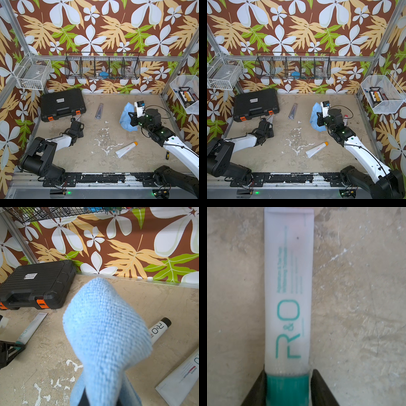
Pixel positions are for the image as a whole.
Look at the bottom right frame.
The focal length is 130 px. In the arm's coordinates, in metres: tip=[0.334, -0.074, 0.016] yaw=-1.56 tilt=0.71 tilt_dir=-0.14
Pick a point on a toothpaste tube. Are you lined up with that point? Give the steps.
Toothpaste tube: at (287, 288)
Spot straight below the gripper: (291, 376)
Gap right in the image ≈ -0.004 m
Gap up in the image ≈ 0.059 m
Image right, in the arm's axes = (cos(yaw), sin(yaw)) = (cos(-1.56), sin(-1.56)) = (0.011, -1.000)
Image up, in the arm's axes = (-sin(yaw), cos(yaw)) = (1.000, 0.011)
Move = gap right · image right + gap up · image up = -0.004 · (0.011, -1.000) + 0.059 · (1.000, 0.011) = (0.059, 0.005) m
Target = tip + move = (0.334, -0.074) + (0.059, 0.005) = (0.393, -0.069) m
Length of the move = √(0.059² + 0.005²) = 0.059 m
Lined up (within 0.02 m)? 0.059 ≥ 0.02, so no
